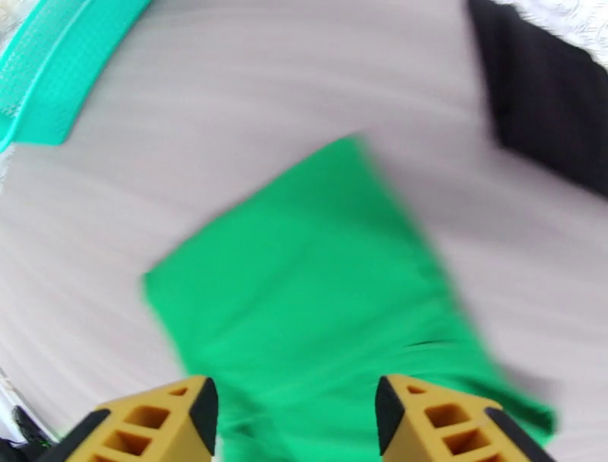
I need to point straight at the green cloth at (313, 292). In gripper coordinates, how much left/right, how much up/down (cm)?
0.8 centimeters to the right / 6.2 centimeters down
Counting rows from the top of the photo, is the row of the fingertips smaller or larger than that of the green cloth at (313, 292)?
larger
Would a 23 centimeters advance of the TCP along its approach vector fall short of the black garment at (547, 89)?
no
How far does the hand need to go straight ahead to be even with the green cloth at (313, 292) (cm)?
13.3 centimeters
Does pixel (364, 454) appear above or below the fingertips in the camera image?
below
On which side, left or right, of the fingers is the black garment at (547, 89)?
right
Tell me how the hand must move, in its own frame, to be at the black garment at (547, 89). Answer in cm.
21.9 centimeters to the right / 11.3 centimeters up / 17.1 centimeters forward
